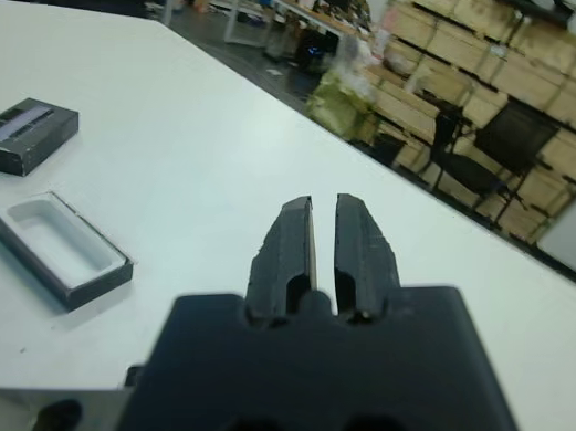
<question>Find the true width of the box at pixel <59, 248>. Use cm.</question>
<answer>5.3 cm</answer>
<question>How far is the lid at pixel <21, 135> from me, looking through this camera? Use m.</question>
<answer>0.310 m</answer>
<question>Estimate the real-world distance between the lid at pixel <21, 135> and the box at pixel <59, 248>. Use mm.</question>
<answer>142 mm</answer>
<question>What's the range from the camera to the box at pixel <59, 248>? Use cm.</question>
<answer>25.7 cm</answer>
